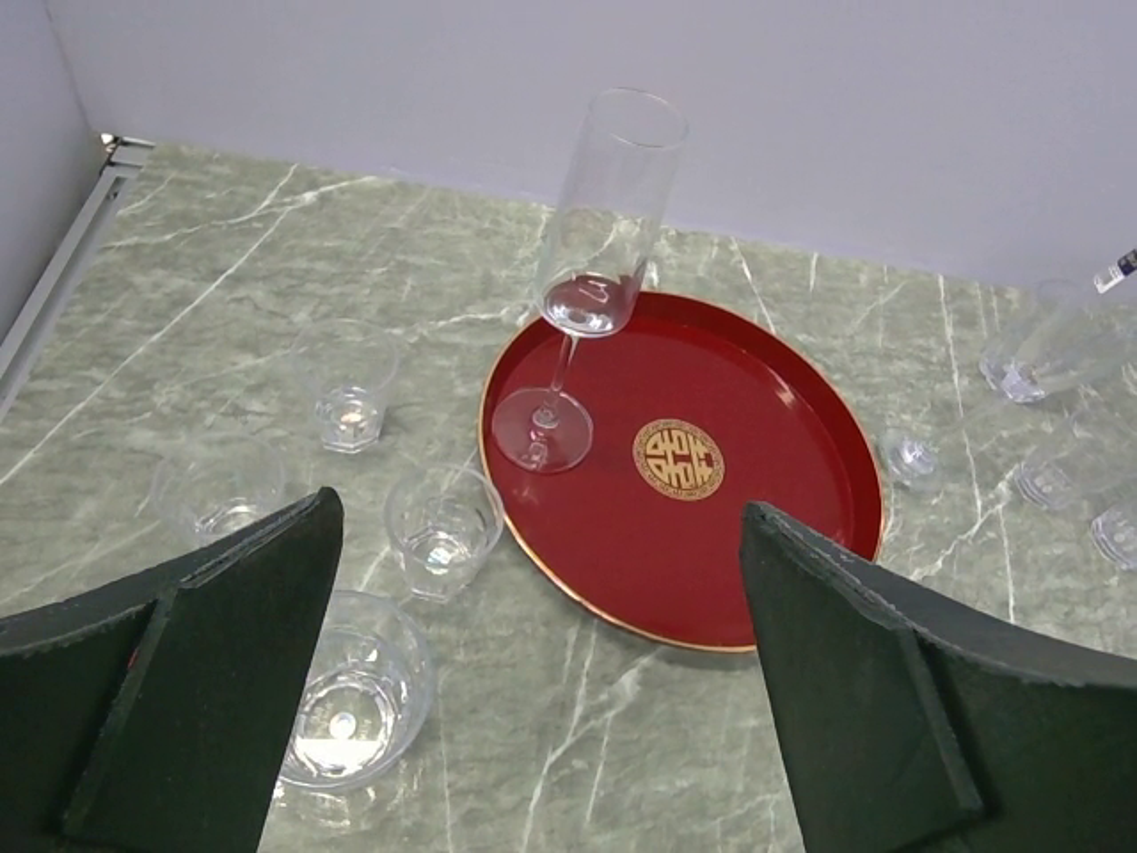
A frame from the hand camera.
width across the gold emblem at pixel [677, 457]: 71 millimetres.
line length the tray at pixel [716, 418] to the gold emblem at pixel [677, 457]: 56 millimetres.
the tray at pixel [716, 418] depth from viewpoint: 549 millimetres.
